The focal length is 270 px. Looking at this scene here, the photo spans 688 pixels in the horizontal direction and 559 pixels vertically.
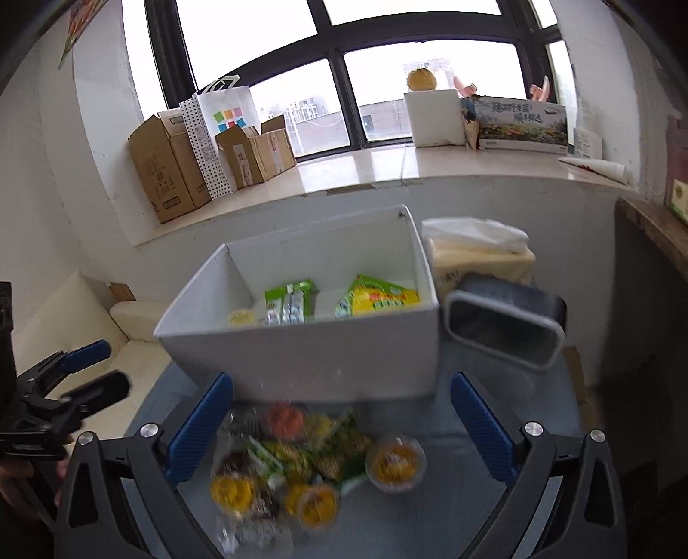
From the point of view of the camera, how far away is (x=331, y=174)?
0.577 metres

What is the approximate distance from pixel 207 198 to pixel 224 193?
66mm

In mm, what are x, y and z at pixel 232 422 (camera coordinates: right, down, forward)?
(-124, 146, 267)

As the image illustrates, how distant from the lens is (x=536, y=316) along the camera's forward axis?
0.638ft

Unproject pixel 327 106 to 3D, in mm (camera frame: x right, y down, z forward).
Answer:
(-44, -723, 812)

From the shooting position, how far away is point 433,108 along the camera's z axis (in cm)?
57.4

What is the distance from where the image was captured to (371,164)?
58.0 centimetres

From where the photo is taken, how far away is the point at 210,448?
0.241m

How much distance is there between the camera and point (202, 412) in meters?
0.079

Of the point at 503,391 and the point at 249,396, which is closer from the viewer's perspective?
the point at 503,391

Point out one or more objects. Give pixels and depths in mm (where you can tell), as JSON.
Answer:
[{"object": "paper bag", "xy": [219, 128], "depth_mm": 708}, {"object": "part-filled box", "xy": [300, 357], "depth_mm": 218}, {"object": "stone sill", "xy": [387, 168]}, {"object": "foam box", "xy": [434, 118], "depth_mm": 592}]

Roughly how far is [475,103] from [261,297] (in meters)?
0.701

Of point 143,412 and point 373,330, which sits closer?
point 373,330

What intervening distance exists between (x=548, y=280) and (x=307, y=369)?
1.713 ft

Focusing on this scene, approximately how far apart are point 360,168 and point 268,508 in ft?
2.082

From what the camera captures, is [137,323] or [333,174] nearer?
[333,174]

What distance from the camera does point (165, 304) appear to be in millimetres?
832

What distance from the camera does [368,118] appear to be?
815 millimetres
